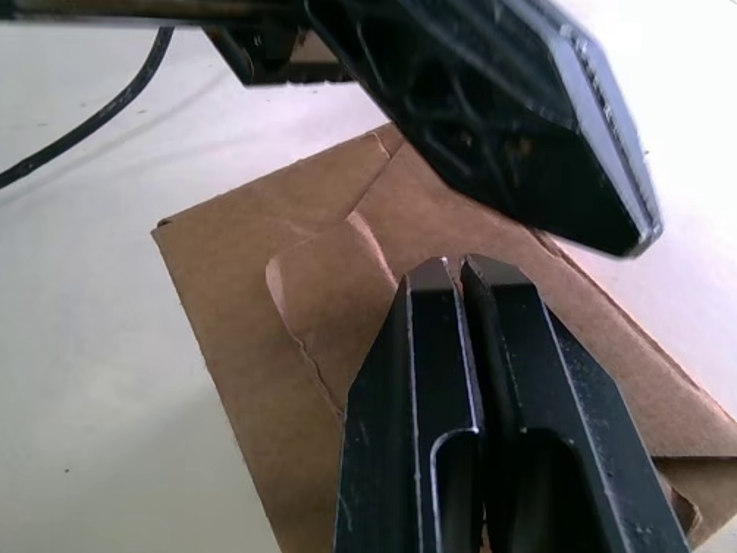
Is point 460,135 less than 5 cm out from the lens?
No
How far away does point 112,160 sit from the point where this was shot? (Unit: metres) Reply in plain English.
From the lens, point 112,160 is about 0.222 m away.
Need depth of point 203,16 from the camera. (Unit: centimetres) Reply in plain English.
The z-distance from the camera to point 203,16 is 9.4 cm.
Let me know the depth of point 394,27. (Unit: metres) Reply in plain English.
From where the picture was taken, point 394,27 is about 0.083 m away.
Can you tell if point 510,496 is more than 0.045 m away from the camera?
Yes
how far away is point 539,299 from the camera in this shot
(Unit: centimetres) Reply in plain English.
The distance from the camera to point 539,299 is 7.9 cm.
